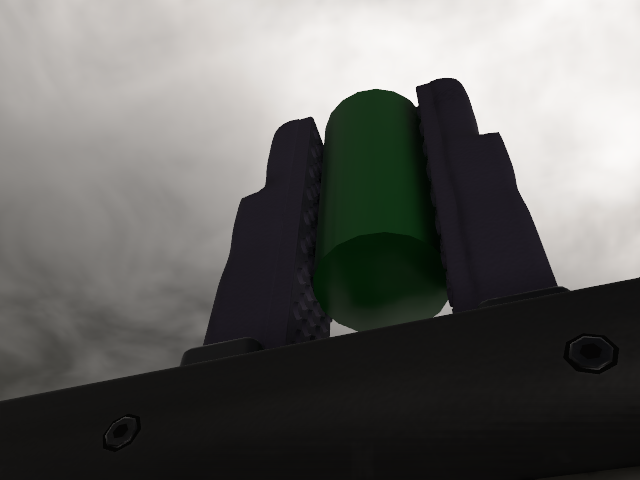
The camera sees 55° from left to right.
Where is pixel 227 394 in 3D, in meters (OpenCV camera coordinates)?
(-0.010, 0.017, 0.068)

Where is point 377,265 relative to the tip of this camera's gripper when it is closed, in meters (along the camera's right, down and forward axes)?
(-0.003, 0.030, -0.044)

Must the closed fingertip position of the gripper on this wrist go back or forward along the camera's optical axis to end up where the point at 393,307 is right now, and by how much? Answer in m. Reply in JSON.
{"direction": "back", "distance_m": 0.037}

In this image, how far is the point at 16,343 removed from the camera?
1.093 feet

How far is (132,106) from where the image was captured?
0.24 m

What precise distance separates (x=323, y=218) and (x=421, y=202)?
1.9 centimetres

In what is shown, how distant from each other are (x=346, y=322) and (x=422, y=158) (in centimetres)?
3.8

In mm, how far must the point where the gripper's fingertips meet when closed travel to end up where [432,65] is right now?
87

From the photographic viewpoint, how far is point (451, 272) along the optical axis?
0.09 meters

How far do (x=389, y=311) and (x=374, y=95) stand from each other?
55mm

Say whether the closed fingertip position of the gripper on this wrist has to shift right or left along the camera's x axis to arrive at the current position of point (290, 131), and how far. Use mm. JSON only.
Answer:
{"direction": "left", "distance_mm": 20}

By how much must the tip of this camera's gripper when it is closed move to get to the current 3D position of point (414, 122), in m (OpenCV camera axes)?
(0.008, -0.001, -0.012)

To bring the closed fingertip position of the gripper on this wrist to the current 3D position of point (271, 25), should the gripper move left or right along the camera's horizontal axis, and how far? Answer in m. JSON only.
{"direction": "left", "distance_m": 0.031}

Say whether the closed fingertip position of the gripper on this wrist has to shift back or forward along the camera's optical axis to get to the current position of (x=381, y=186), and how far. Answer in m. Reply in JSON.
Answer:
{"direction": "back", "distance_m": 0.038}

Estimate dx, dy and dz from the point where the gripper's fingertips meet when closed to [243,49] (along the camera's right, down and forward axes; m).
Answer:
(-0.041, -0.044, 0.073)

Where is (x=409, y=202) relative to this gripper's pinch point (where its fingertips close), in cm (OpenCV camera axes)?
(0.3, 1.9, -4.0)

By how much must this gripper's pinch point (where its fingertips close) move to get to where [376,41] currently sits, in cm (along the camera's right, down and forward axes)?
(0.7, -4.5, 6.8)

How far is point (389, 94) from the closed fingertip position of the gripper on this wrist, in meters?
0.01

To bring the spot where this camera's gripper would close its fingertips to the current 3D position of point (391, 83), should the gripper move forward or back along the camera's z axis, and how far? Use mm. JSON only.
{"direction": "forward", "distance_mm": 78}

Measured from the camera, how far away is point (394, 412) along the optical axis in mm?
59
